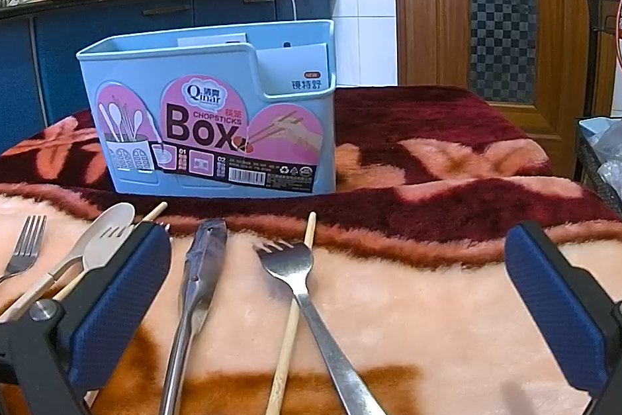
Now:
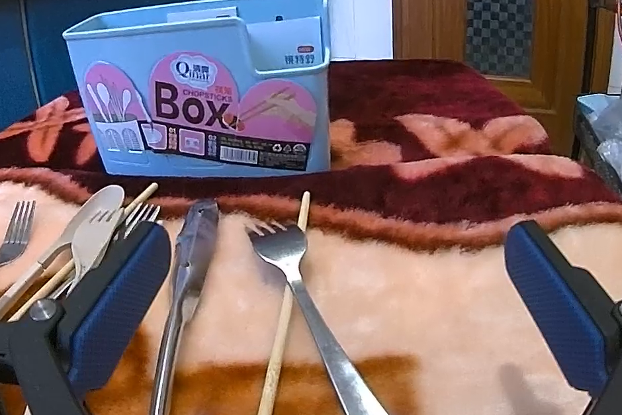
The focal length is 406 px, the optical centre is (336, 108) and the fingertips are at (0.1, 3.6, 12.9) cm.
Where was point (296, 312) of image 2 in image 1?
[302, 324]
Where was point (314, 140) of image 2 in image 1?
[320, 163]
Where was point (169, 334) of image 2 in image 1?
[178, 345]
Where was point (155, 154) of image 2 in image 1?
[165, 174]
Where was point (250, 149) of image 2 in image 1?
[258, 171]
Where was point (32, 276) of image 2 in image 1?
[42, 287]
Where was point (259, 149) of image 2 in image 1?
[266, 171]
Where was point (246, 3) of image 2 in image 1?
[255, 29]
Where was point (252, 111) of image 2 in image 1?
[260, 134]
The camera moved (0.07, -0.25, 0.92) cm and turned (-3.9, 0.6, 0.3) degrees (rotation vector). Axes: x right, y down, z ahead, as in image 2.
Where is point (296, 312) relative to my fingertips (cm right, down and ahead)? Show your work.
In image 1: (302, 324)
Lens distortion: too large to triangulate
Depth ≈ 15.9 cm
Right of the camera ≈ -1.7 cm
Down from the camera ≈ 8.8 cm
From the fingertips = (right, down, depth) - fingertips = (-1.7, 8.8, 15.9) - (0.1, 3.6, 12.9) = (-1.8, 5.2, 3.0) cm
Between the fingers? no
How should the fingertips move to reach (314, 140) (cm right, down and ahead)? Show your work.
In image 1: (320, 163)
Lens distortion: small
With the camera's turn undone = (320, 163) rotated by (3.9, -0.6, -0.3) degrees = (316, 135)
Disparity in y = 135 - 140 = -5 px, too small to triangulate
Depth ≈ 27.4 cm
Right of the camera = (x - centre x) * depth / focal length = (314 - 336) * 27.4 / 406 = -1.5 cm
Down from the camera = (y - centre y) * depth / focal length = (140 - 108) * 27.4 / 406 = 2.2 cm
From the fingertips = (right, down, depth) - fingertips = (-1.5, 2.2, 27.4) - (0.1, 3.6, 12.9) = (-1.6, -1.4, 14.5) cm
Between the fingers? no
